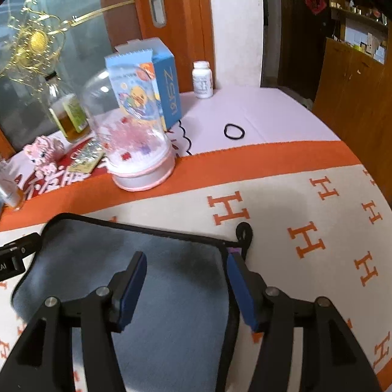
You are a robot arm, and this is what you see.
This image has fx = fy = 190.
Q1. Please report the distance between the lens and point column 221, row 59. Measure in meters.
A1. 0.429 m

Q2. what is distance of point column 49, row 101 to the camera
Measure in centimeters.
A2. 29.0 cm

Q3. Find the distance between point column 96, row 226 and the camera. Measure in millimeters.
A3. 227 mm

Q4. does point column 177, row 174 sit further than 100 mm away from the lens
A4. Yep

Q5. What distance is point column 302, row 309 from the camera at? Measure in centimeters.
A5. 6.4 cm

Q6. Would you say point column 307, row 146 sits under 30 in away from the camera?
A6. Yep

